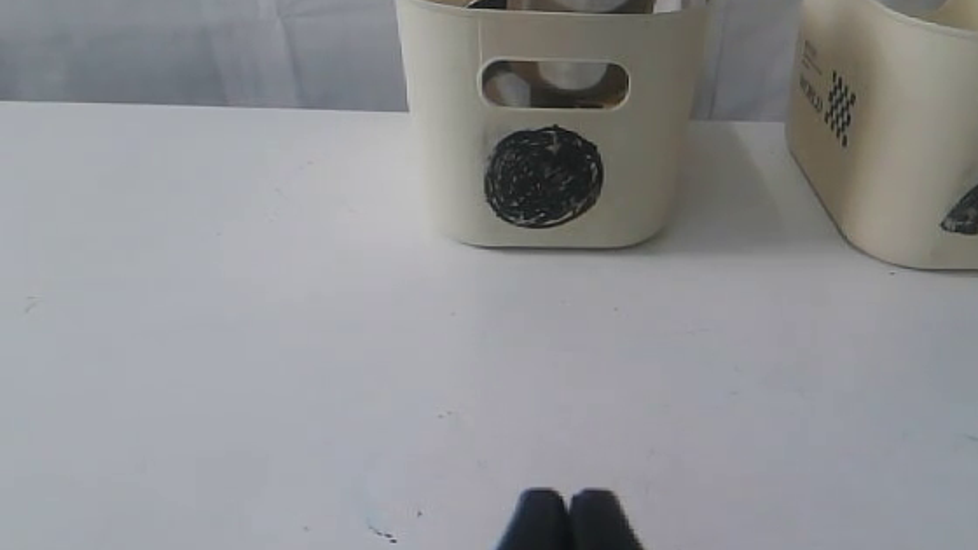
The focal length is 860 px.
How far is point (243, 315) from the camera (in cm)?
45.4
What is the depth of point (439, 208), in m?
0.512
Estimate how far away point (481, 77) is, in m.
0.447
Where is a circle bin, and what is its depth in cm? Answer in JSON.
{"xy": [526, 173], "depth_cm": 48.1}
